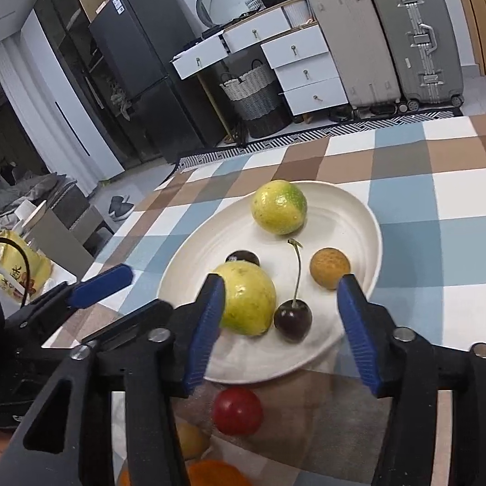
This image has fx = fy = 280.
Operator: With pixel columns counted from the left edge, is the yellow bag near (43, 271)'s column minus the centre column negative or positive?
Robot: negative
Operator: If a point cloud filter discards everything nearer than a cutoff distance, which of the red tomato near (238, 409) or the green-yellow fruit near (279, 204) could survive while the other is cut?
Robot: the green-yellow fruit
